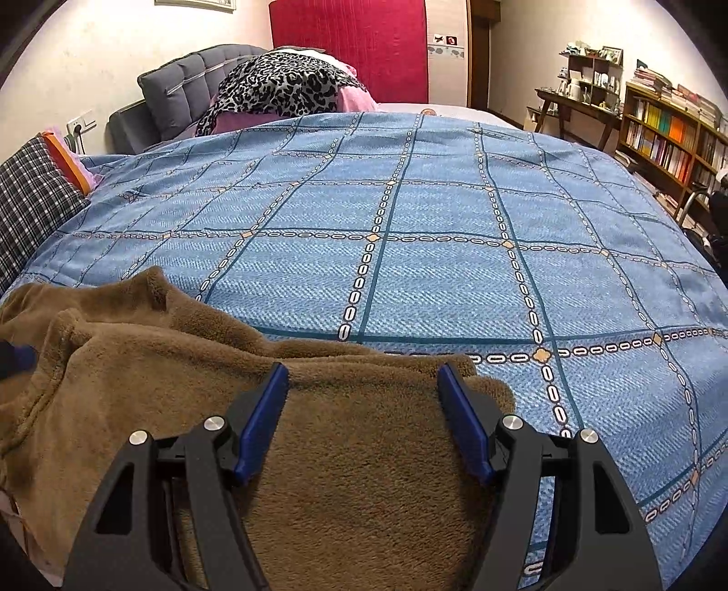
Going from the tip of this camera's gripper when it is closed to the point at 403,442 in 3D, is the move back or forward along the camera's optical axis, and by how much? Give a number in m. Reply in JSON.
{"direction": "back", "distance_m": 0.037}

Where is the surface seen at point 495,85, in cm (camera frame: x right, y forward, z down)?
(262.2, 380.1, -414.7)

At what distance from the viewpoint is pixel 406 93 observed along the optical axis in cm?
259.9

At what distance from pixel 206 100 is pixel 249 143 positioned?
1.281 meters

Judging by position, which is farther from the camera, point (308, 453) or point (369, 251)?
point (369, 251)

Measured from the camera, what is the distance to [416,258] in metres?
0.229

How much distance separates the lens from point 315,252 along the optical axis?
0.795 ft

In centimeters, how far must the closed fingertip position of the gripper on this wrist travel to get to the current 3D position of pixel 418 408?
3.5

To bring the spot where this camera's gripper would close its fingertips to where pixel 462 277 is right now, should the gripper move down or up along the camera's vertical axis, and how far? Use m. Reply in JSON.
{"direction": "up", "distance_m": 0.052}

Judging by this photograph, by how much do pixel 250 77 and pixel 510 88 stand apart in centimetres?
467.8

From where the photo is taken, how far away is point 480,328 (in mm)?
172

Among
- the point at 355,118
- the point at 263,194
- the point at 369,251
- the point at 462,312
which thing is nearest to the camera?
the point at 462,312

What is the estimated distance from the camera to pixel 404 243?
0.246 metres

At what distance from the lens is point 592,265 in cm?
20.9

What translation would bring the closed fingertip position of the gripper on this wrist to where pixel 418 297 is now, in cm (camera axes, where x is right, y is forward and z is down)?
(4.0, 6.8, -3.7)

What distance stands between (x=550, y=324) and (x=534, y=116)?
12.321 feet

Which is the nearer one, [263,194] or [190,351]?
[190,351]

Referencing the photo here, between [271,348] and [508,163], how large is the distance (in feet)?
1.516

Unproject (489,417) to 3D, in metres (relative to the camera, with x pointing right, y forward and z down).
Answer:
(0.040, 0.075, 0.037)

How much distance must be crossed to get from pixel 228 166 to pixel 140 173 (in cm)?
34.6

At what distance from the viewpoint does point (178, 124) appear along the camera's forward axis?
101.6 cm

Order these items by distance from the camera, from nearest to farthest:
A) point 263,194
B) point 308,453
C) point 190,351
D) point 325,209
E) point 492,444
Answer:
point 492,444, point 308,453, point 190,351, point 325,209, point 263,194

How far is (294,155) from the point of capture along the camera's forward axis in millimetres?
446

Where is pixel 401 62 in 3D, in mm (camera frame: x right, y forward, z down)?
(471, 2352, -2722)

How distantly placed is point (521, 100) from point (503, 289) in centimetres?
486.5

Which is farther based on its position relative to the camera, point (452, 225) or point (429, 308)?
point (452, 225)

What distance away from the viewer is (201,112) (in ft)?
3.860
